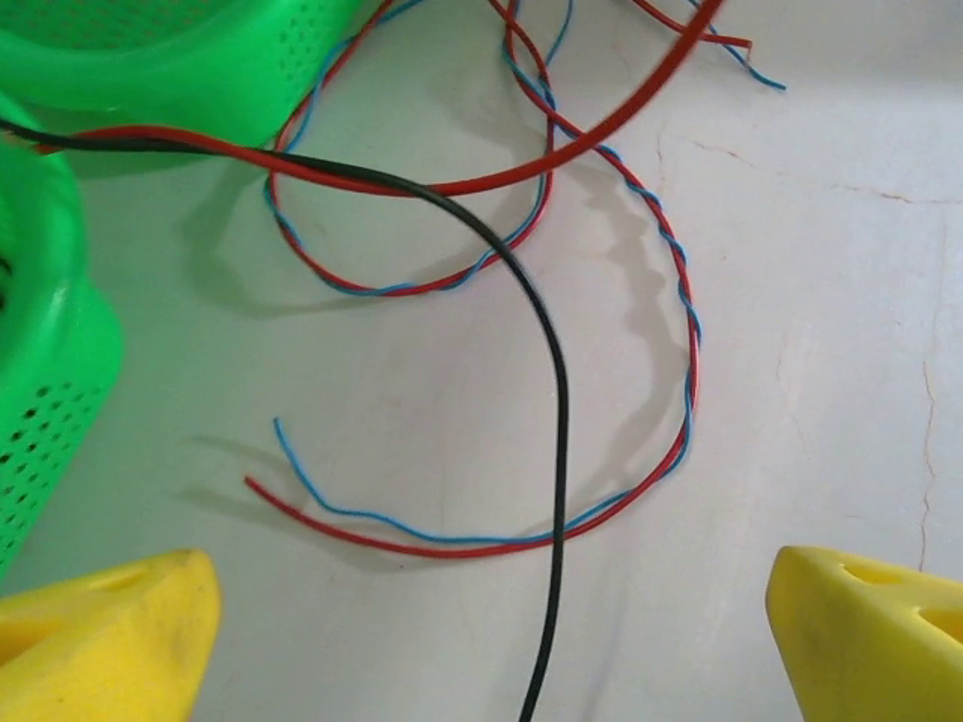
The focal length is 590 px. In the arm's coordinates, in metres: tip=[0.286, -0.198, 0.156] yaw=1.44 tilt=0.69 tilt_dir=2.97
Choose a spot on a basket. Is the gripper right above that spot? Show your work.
Basket: pixel (57, 327)
Spot straight below the gripper: (481, 538)
Gap right in the image ≈ -0.108 m
Gap up in the image ≈ 0.057 m
Image right, in the arm's axes = (cos(yaw), sin(yaw)) = (cos(1.44), sin(1.44)) = (0.130, 0.991)
Image up, in the arm's axes = (-sin(yaw), cos(yaw)) = (-0.991, 0.130)
Move = gap right * image right + gap up * image up = -0.108 * (0.130, 0.991) + 0.057 * (-0.991, 0.130) = (-0.071, -0.100) m
Target = tip + move = (0.286, -0.198) + (-0.071, -0.100) = (0.215, -0.298) m
Distance to move = sqrt((-0.071)^2 + (-0.100)^2) = 0.123 m
Lined up (within 0.02 m)? 0.123 >= 0.02, so no
